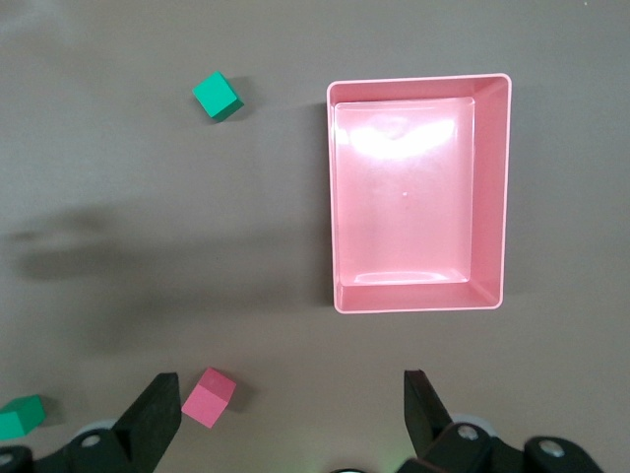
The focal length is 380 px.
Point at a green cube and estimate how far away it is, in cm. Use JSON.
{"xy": [215, 94], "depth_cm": 55.1}
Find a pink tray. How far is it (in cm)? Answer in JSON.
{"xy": [418, 145], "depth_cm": 60.1}
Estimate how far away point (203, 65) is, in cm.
59.1
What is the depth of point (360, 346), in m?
0.667
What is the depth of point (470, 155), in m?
0.600
